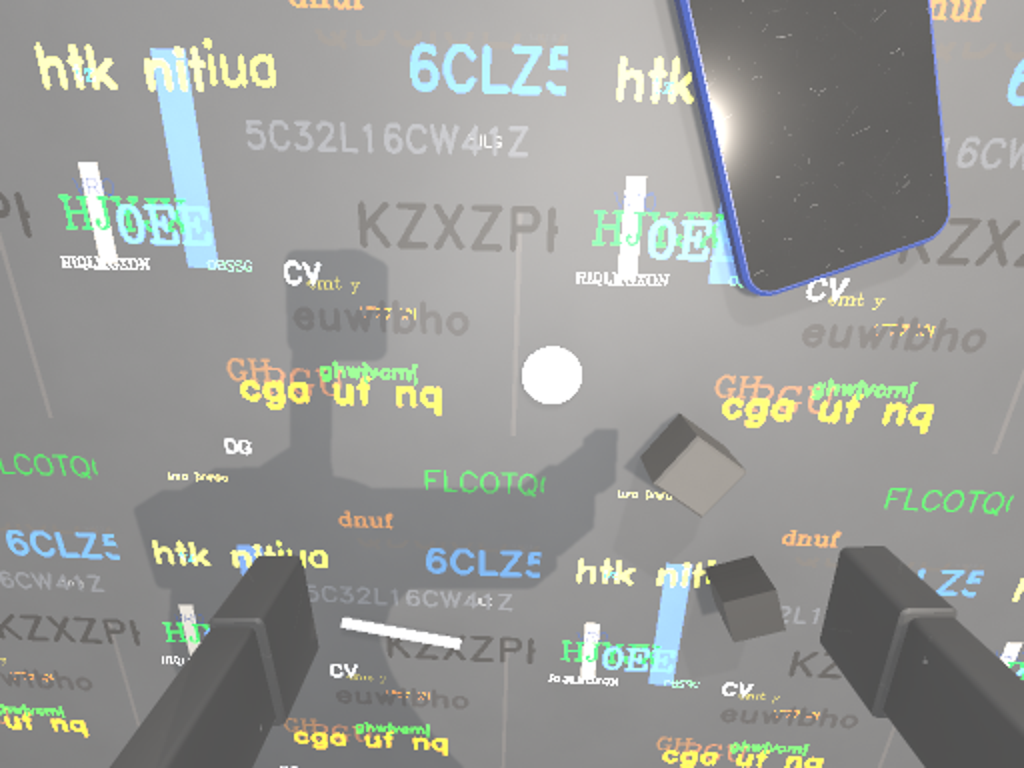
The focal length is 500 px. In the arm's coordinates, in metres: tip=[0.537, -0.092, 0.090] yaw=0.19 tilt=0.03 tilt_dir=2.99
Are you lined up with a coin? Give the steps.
Coin: pixel (551, 375)
Where the gripper would land: (547, 403)
Offset right in the picture ≈ 0.002 m
Offset up in the picture ≈ 0.014 m
Picture right, in the arm's axes = (cos(yaw), sin(yaw)) = (cos(0.19), sin(0.19)) = (0.982, 0.189)
Picture up, in the arm's axes = (-sin(yaw), cos(yaw)) = (-0.189, 0.982)
Move = offset right × picture right + offset up × picture up = 0.002 × (0.982, 0.189) + 0.014 × (-0.189, 0.982) = (-0.001, 0.014) m
Target = tip + move = (0.537, -0.092) + (-0.001, 0.014) = (0.536, -0.078) m
Length of the move = √((-0.001)² + 0.014²) = 0.014 m
Lined up (within 0.02 m)? 0.014 < 0.02, so yes
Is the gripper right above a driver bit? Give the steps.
Driver bit: pixel (401, 633)
Where the gripper would land: (547, 403)
Offset right in the picture ≈ -0.073 m
Offset up in the picture ≈ -0.120 m
Picture right, in the arm's axes = (cos(yaw), sin(yaw)) = (cos(0.19), sin(0.19)) = (0.982, 0.189)
Picture up, in the arm's axes = (-sin(yaw), cos(yaw)) = (-0.189, 0.982)
Move = offset right × picture right + offset up × picture up = -0.073 × (0.982, 0.189) + (-0.120) × (-0.189, 0.982) = (-0.049, -0.132) m
Target = tip + move = (0.537, -0.092) + (-0.049, -0.132) = (0.488, -0.224) m
Length of the move = √((-0.049)² + (-0.132)²) = 0.141 m
Lined up (within 0.02 m)? 0.141 ≥ 0.02, so no
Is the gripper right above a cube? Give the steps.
Cube: pixel (691, 467)
Where the gripper would land: (547, 403)
Offset right in the picture ≈ 0.054 m
Offset up in the picture ≈ -0.016 m
Picture right, in the arm's axes = (cos(yaw), sin(yaw)) = (cos(0.19), sin(0.19)) = (0.982, 0.189)
Picture up, in the arm's axes = (-sin(yaw), cos(yaw)) = (-0.189, 0.982)
Move = offset right × picture right + offset up × picture up = 0.054 × (0.982, 0.189) + (-0.016) × (-0.189, 0.982) = (0.056, -0.006) m
Target = tip + move = (0.537, -0.092) + (0.056, -0.006) = (0.593, -0.098) m
Length of the move = √(0.056² + (-0.006)²) = 0.056 m
Lined up (within 0.02 m)? 0.056 ≥ 0.02, so no
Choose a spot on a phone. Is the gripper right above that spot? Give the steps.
Phone: pixel (819, 131)
Where the gripper would land: (547, 403)
Offset right in the picture ≈ 0.092 m
Offset up in the picture ≈ 0.102 m
Picture right, in the arm's axes = (cos(yaw), sin(yaw)) = (cos(0.19), sin(0.19)) = (0.982, 0.189)
Picture up, in the arm's axes = (-sin(yaw), cos(yaw)) = (-0.189, 0.982)
Move = offset right × picture right + offset up × picture up = 0.092 × (0.982, 0.189) + 0.102 × (-0.189, 0.982) = (0.071, 0.118) m
Target = tip + move = (0.537, -0.092) + (0.071, 0.118) = (0.608, 0.026) m
Length of the move = √(0.071² + 0.118²) = 0.138 m
Lined up (within 0.02 m)? 0.138 ≥ 0.02, so no
